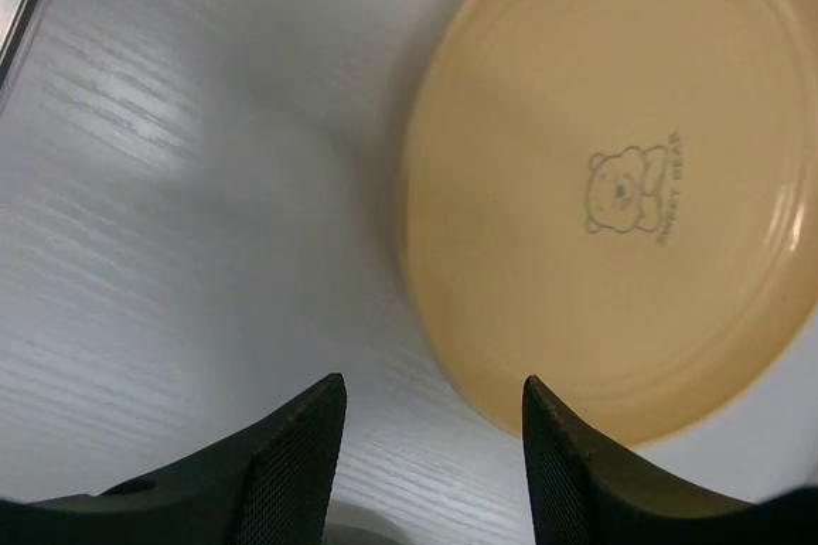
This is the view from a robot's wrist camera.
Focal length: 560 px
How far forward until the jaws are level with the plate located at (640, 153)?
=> The along-axis distance from the fingertips to the plate located at (640, 153) works out to 4.1in.
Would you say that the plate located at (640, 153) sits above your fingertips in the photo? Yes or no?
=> Yes.
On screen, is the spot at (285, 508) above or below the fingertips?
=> The spot at (285, 508) appears below the fingertips in the camera image.
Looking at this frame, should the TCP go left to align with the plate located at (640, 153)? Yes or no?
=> no
